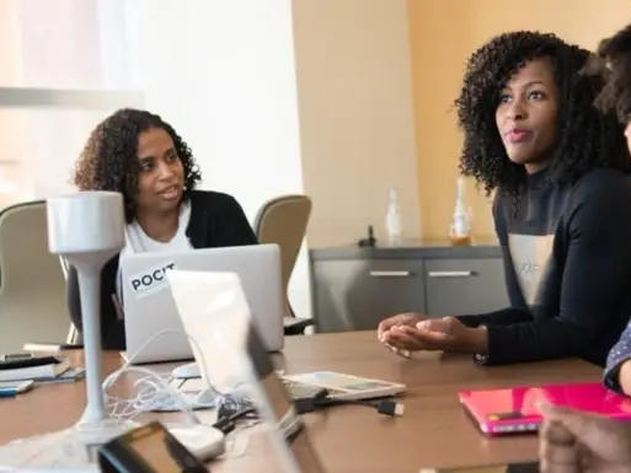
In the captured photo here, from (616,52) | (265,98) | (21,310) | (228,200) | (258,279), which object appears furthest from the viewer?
(265,98)

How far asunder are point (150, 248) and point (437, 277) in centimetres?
150

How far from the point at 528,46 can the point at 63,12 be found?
3235 millimetres

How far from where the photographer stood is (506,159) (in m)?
2.50

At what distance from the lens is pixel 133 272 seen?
2203mm

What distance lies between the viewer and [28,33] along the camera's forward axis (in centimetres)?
490

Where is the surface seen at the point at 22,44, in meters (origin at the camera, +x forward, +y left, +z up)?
(4.87, 1.33, 0.87)

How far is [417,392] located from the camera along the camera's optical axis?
1.83 meters

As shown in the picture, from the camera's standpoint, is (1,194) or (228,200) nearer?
(228,200)

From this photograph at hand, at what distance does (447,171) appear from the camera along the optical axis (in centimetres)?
484

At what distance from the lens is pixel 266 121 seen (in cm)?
468

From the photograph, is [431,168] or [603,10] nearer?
[603,10]

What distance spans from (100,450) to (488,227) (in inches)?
146

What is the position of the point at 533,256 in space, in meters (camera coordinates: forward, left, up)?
(2.34, -0.49, -0.04)

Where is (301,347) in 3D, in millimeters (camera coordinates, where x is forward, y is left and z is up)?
(2461, 31, -259)

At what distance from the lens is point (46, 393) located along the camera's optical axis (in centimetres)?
212

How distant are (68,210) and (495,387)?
0.79 meters

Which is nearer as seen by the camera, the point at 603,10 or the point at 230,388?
the point at 230,388

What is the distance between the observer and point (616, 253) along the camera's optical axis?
2036 millimetres

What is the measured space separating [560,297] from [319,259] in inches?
97.6

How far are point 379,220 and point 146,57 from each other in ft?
4.61

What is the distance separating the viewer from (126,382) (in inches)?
84.3

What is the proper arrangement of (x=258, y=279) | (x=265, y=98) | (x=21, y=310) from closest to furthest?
(x=258, y=279)
(x=21, y=310)
(x=265, y=98)
